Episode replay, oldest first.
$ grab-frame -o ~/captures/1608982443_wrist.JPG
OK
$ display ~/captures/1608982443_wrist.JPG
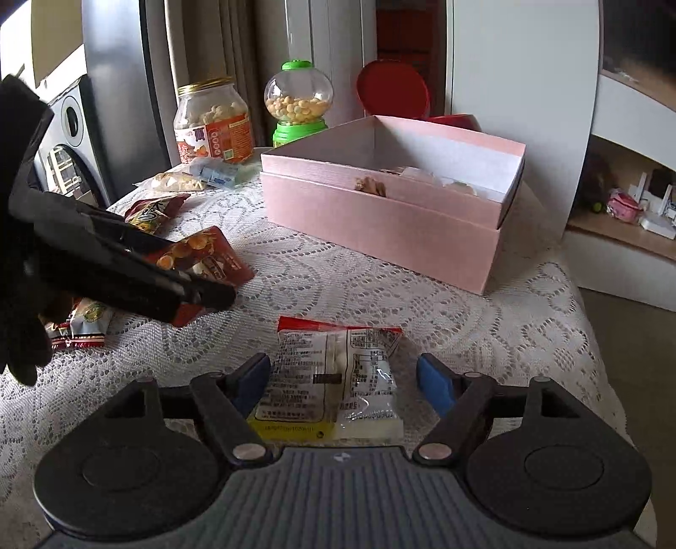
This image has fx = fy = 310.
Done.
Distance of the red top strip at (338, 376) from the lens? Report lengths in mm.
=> 127
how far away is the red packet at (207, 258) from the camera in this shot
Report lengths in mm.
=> 210
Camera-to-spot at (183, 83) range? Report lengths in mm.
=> 507
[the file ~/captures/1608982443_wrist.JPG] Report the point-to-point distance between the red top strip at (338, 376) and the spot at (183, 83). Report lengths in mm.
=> 693
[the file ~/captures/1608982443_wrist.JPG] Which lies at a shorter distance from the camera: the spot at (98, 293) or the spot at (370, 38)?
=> spot at (98, 293)
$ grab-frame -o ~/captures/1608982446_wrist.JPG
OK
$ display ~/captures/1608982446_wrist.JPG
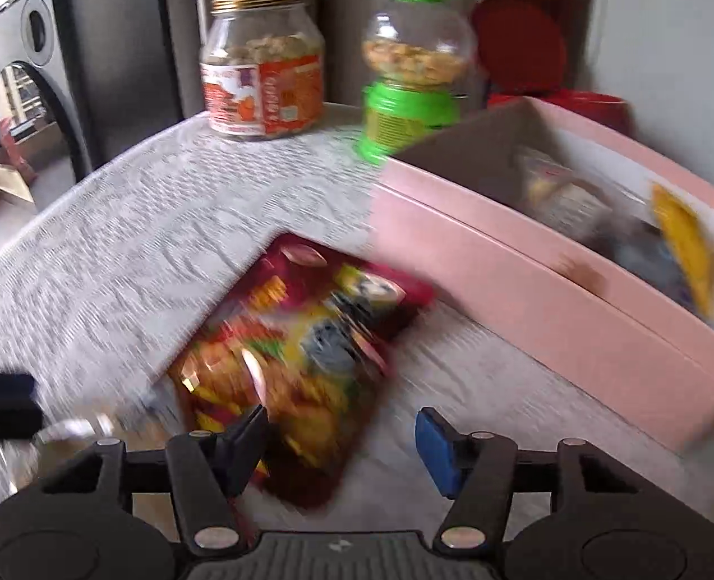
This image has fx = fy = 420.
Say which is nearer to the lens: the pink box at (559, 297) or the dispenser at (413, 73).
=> pink box
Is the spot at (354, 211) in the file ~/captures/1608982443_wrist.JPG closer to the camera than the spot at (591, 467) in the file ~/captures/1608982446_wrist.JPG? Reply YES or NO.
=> NO
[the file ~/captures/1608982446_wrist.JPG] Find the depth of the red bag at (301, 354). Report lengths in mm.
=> 165
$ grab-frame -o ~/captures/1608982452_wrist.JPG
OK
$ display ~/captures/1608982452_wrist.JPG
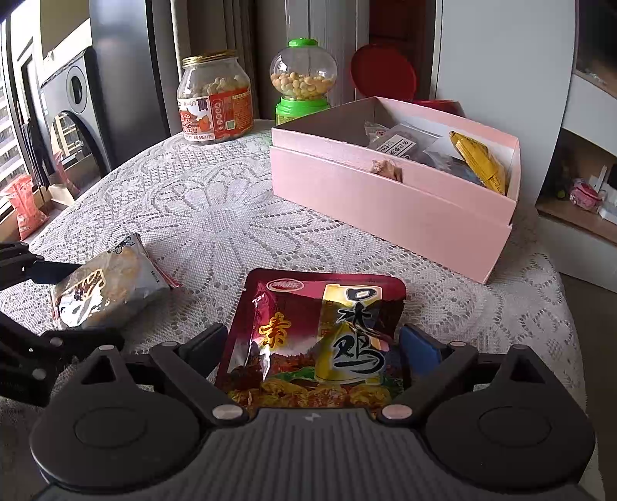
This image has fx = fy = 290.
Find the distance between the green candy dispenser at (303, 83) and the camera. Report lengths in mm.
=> 288
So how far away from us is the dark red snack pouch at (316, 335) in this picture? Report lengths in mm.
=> 123
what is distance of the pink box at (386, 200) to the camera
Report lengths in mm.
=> 189
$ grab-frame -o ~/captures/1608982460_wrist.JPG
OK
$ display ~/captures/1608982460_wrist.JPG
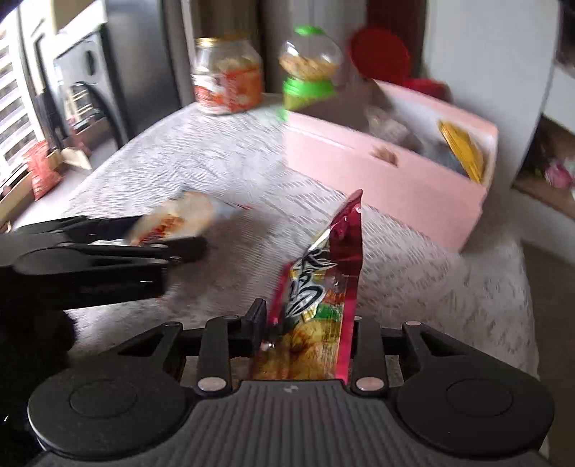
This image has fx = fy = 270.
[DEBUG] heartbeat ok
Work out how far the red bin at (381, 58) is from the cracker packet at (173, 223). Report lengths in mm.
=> 728
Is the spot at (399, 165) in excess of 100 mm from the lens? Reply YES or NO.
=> YES
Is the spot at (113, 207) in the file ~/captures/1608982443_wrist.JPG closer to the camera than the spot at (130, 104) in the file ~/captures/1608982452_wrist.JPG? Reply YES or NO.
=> YES
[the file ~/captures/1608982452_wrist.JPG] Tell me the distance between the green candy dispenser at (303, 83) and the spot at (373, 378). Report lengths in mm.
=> 312
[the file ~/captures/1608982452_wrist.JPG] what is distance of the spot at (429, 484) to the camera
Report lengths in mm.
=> 35
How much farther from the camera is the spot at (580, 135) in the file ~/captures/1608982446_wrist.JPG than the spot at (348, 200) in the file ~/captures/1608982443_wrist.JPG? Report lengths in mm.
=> 68
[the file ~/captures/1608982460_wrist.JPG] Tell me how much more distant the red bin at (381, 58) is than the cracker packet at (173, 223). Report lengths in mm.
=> 392
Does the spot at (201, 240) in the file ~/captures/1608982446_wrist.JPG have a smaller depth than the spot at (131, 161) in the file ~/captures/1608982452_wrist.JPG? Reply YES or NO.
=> YES
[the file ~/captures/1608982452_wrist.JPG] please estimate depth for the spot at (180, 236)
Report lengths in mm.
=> 217
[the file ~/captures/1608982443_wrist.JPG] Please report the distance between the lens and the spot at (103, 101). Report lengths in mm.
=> 575
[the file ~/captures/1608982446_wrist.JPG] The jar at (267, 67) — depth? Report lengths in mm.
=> 315
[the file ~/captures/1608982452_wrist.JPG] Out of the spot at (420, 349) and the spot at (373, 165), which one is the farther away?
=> spot at (373, 165)
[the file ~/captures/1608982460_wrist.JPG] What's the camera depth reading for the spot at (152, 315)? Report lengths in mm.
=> 169
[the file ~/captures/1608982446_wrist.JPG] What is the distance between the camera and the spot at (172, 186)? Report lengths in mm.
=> 303
